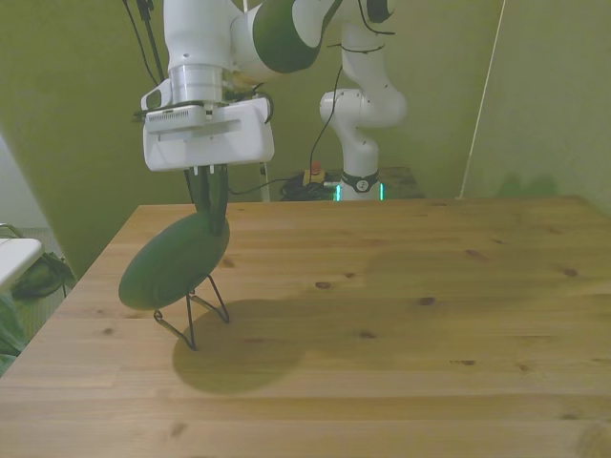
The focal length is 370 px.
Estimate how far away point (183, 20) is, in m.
0.47
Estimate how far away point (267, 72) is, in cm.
53.3
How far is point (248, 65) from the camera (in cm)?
53.2
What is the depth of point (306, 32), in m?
0.49
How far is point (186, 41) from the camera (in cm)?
47.5
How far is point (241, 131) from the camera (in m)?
0.48
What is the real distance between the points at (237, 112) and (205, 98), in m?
0.04
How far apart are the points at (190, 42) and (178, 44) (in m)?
0.02
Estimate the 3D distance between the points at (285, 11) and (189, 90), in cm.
15.8
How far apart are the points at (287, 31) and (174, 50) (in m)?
0.15
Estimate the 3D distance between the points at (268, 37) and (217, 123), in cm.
12.9
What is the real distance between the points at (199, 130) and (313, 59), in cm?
18.9
